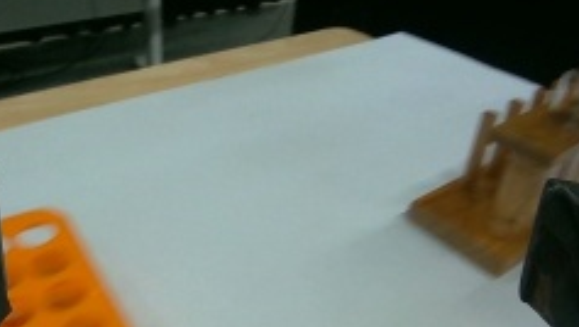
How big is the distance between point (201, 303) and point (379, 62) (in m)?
0.397

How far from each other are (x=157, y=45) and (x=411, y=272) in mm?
1722

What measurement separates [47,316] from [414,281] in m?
0.205

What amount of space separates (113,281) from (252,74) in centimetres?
30.9

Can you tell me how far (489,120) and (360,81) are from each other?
218 millimetres

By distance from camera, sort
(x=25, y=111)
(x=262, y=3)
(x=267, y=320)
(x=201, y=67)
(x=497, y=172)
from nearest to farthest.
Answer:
(x=267, y=320), (x=497, y=172), (x=25, y=111), (x=201, y=67), (x=262, y=3)

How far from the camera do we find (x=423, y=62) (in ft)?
2.010

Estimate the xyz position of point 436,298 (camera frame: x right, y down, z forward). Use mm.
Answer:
(81, 76, 310)

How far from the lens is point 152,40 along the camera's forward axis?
186.6 cm

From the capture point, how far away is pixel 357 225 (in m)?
0.356

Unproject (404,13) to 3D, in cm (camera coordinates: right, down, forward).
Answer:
(26.9, -36.2, 133.7)

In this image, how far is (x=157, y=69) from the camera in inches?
22.77

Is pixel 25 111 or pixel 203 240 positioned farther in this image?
pixel 25 111

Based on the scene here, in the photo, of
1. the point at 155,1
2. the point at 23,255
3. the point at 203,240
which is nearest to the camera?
the point at 23,255

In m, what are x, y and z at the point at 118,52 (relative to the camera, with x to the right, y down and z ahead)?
(-0.706, -0.460, 2.121)

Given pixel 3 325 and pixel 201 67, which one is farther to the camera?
pixel 201 67

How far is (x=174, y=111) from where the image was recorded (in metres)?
0.461

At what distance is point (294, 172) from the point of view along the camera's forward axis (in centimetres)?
40.1

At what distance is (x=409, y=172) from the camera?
1.374 ft

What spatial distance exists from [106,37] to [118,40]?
57 millimetres

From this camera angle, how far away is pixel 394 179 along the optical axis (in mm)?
408

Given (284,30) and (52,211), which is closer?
(52,211)

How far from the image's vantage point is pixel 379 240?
0.346 m
